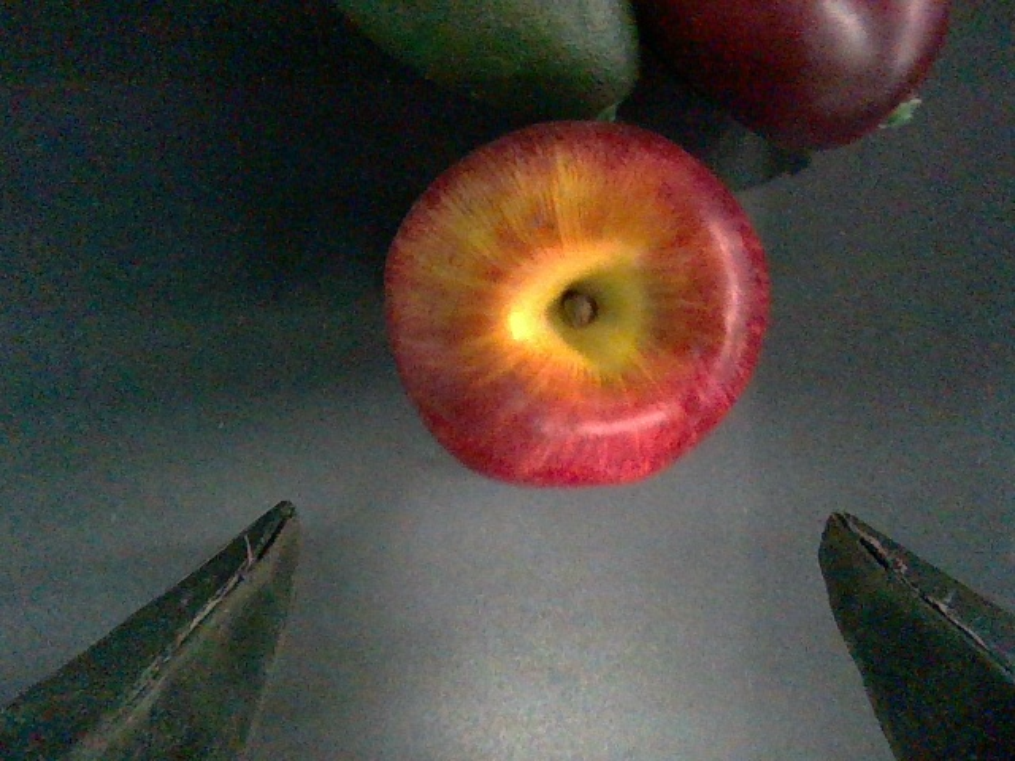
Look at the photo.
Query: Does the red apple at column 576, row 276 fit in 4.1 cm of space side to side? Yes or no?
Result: No
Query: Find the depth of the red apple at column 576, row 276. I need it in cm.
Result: Around 11.1 cm
